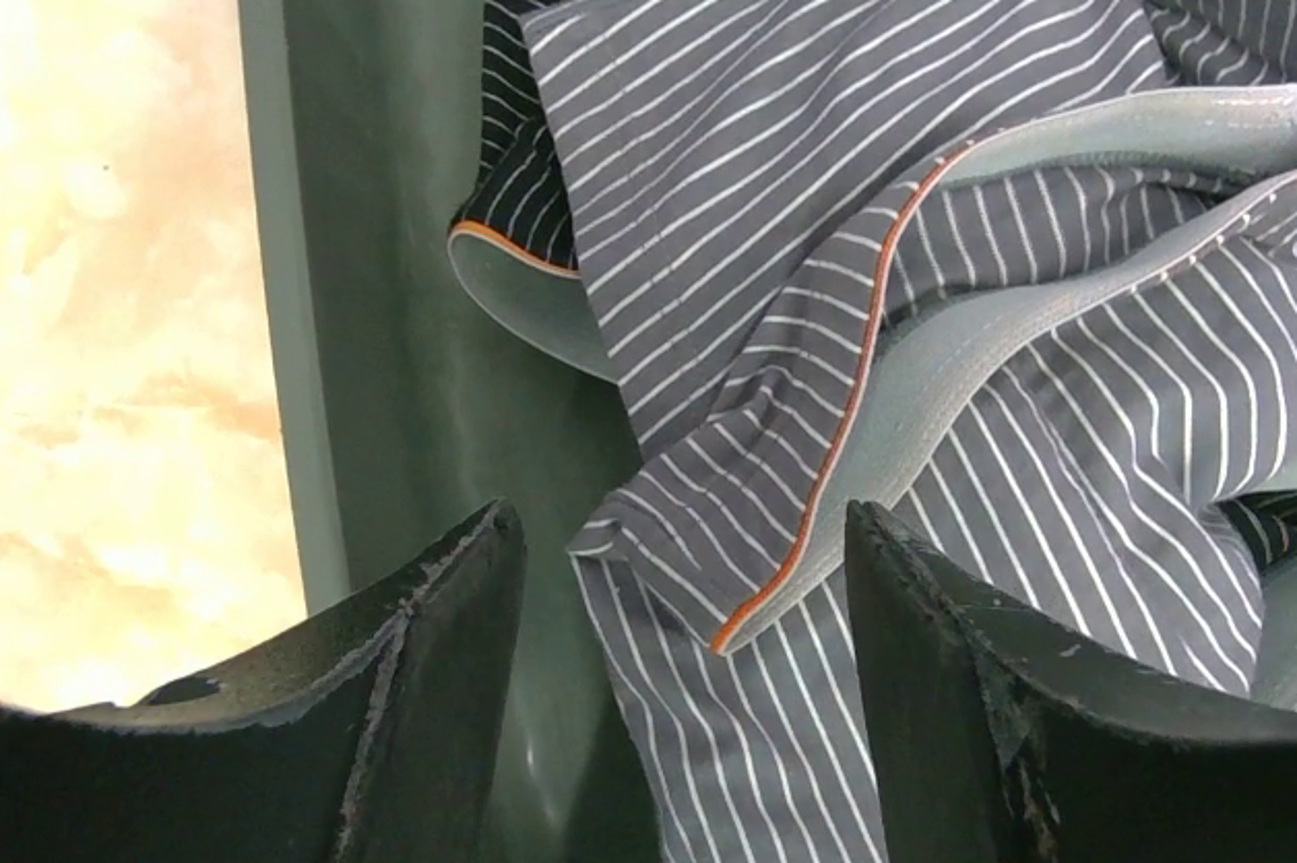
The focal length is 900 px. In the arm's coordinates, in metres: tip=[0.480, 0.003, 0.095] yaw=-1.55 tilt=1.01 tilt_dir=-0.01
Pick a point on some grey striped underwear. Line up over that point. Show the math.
Grey striped underwear: pixel (973, 151)
Where the gripper would land: (675, 528)
Gap right in the image ~ 0.056 m
Gap up in the image ~ 0.071 m
Image right, in the arm's axes = (cos(yaw), sin(yaw)) = (cos(-1.55), sin(-1.55)) = (0.021, -1.000)
Image up, in the arm's axes = (-sin(yaw), cos(yaw)) = (1.000, 0.021)
Move = gap right * image right + gap up * image up = 0.056 * (0.021, -1.000) + 0.071 * (1.000, 0.021) = (0.072, -0.055) m
Target = tip + move = (0.480, 0.003) + (0.072, -0.055) = (0.552, -0.052) m
Length of the move = sqrt(0.072**2 + (-0.055)**2) = 0.091 m
Lined up already (within 0.02 m)? 0.091 >= 0.02, so no
